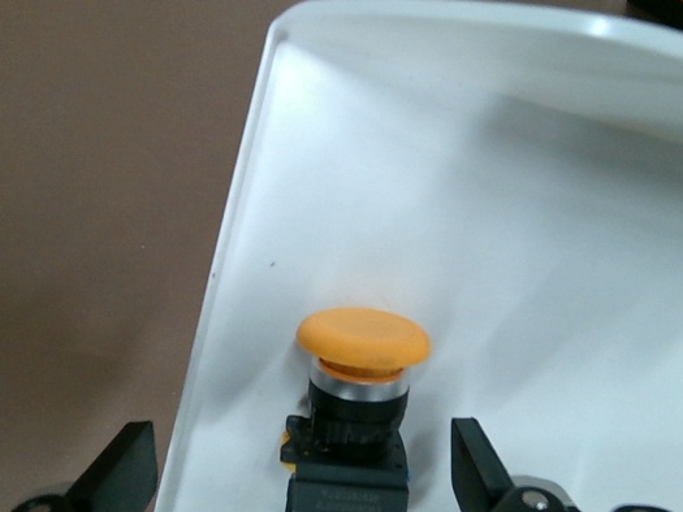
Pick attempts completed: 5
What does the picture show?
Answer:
A gripper's black fingers are on either side of an orange push button with a black base in a white container.
Determine the distance from the button at 354,402 to the spot at pixel 556,365. (Unit: mm) Tell me briefly.
Answer:
Best guess: 78 millimeters.
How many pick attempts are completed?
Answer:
5 attempts
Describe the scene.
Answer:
An orange mushroom-shaped push button with a silver collar and a black body is in a white tray or bin with raised sides. Black gripper fingers reach in from the bottom of the view on either side of it. A plain brown surface is visible to the left.
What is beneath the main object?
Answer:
A white tray or bin
Where along the depth axis is the spot at pixel 155,400, counting from the camera? (Unit: mm) Answer in a sentence.
Answer:
The depth is 384 millimeters.
